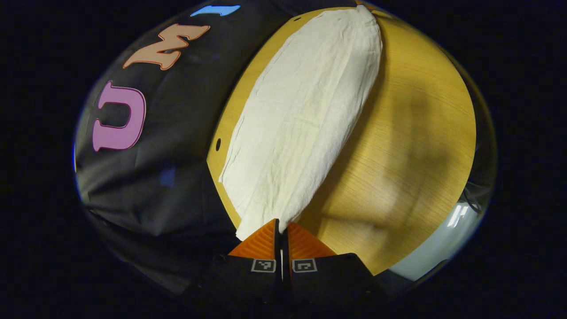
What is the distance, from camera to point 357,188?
0.14 meters

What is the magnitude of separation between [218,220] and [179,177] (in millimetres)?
394

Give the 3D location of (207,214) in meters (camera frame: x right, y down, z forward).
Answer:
(-0.426, 0.337, 0.678)

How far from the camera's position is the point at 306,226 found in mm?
181

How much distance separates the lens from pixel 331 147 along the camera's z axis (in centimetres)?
12.3

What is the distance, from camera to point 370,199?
0.13 metres

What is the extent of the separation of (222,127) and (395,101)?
58.8 centimetres

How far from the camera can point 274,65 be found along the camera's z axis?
0.33 meters

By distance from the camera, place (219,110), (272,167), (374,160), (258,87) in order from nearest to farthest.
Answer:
(374,160), (272,167), (258,87), (219,110)

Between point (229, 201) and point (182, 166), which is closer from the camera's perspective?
point (229, 201)

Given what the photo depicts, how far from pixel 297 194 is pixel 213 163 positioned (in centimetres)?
54.1

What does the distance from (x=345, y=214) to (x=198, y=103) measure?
2.151 ft

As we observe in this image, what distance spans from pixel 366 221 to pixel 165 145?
69.2 centimetres

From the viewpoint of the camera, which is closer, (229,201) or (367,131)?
(367,131)

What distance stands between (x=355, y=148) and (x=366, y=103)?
0.07m

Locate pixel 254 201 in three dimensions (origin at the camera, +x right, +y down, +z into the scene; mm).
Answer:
(-57, 89, 266)

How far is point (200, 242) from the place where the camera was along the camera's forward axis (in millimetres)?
549

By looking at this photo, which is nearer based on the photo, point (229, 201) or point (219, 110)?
point (229, 201)

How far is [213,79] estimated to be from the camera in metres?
0.47

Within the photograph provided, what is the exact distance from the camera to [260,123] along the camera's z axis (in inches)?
12.48

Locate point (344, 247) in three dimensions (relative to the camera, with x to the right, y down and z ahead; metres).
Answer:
(0.076, 0.120, 0.133)

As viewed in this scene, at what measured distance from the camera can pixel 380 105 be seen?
12.6 centimetres

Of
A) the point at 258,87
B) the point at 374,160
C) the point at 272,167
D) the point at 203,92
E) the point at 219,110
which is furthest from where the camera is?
the point at 219,110
